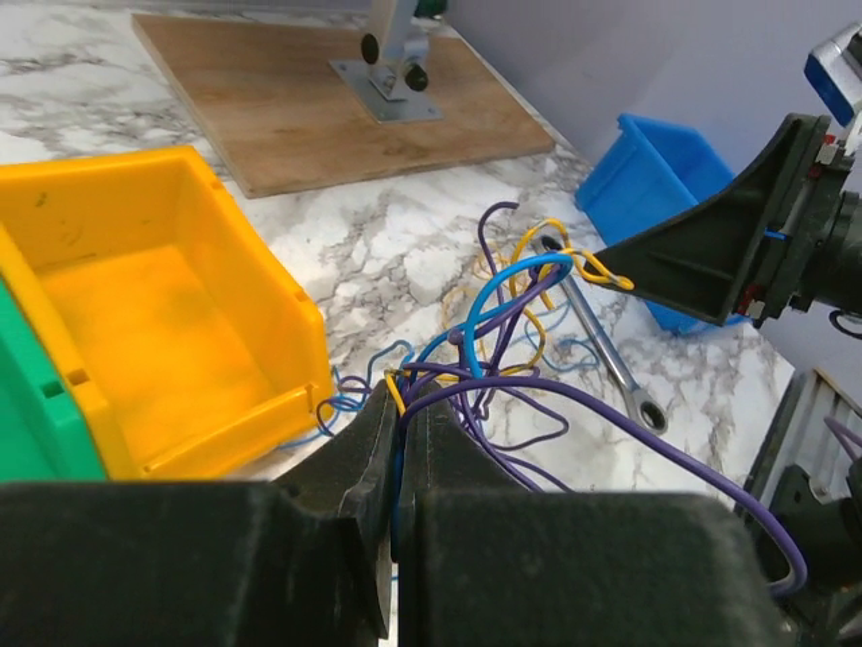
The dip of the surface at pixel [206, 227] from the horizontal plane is 88°.
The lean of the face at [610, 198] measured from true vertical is 5°.
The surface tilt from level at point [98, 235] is 90°.
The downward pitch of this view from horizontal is 46°.
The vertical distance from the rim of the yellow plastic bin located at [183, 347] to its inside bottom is 0.077 meters.
